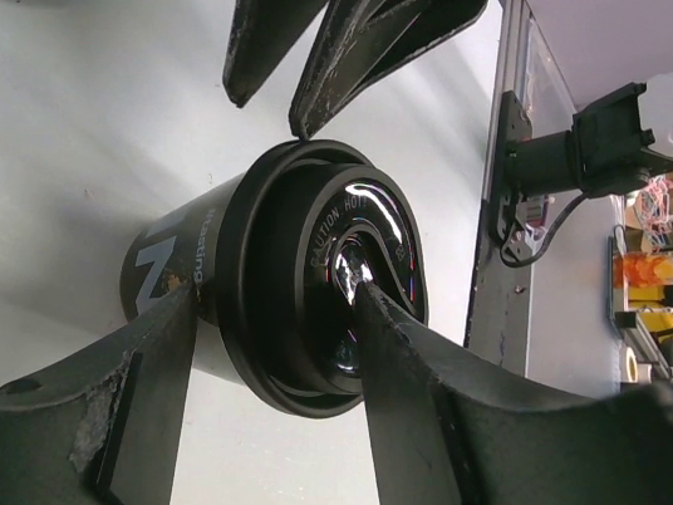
distance left right from fingers to the cup at (250,248)?
left: 0.6 centimeters
Find the distance between the cup at (250,248) and the camera.
about 13.7 centimeters
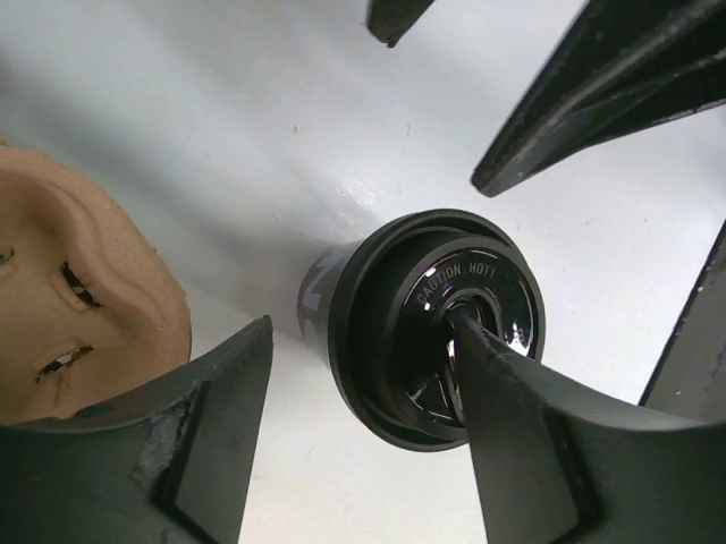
distance left right from fingers to the lid at (442,329)?
right: 2.7 centimeters
Find the distance between the lid at (442,329) and the camera.
about 14.6 centimeters
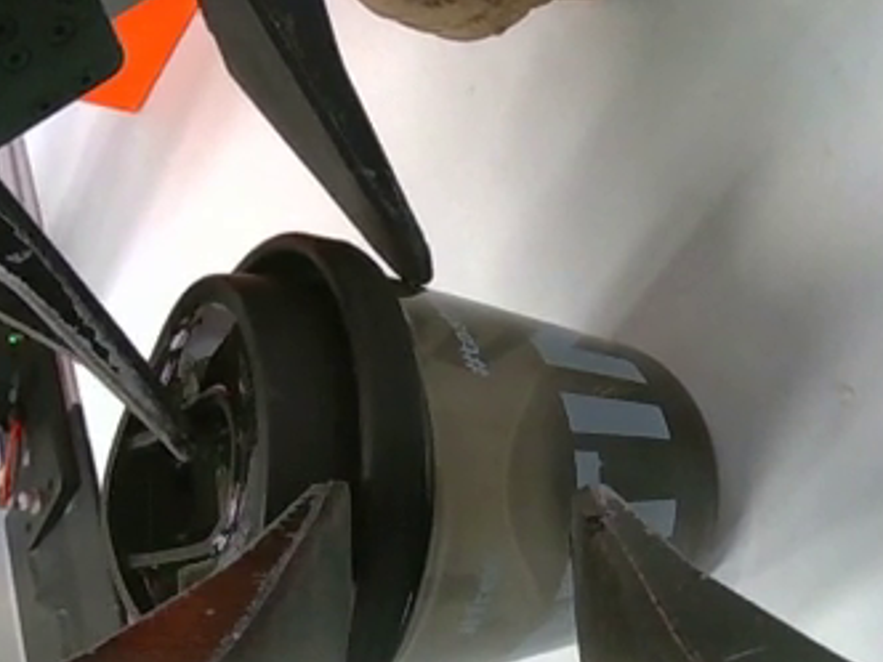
distance left right from fingers to the cup at (525,458)?
right: 1.0 centimeters
Find the distance between the cup at (525,458) and the camera.
about 17.1 centimeters
